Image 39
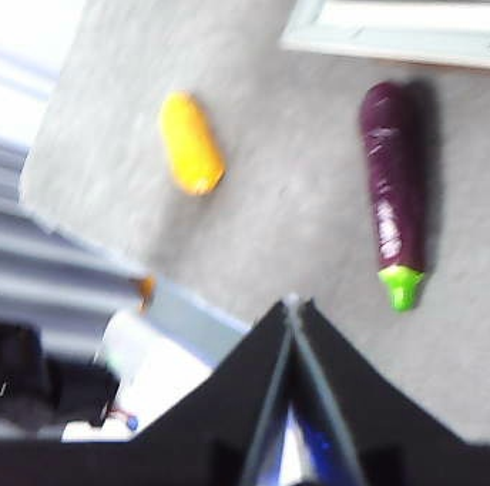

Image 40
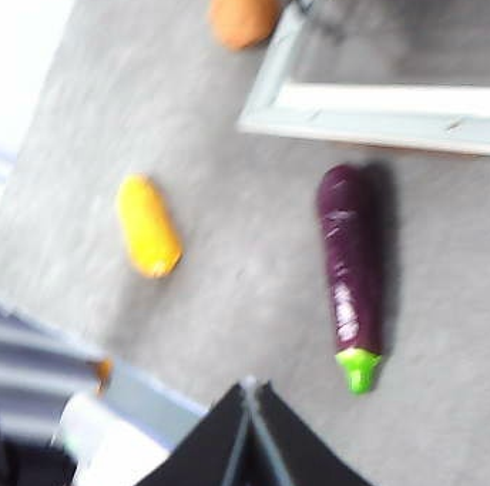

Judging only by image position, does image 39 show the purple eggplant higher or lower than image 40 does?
Higher
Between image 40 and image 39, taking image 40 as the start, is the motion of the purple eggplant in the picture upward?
Yes
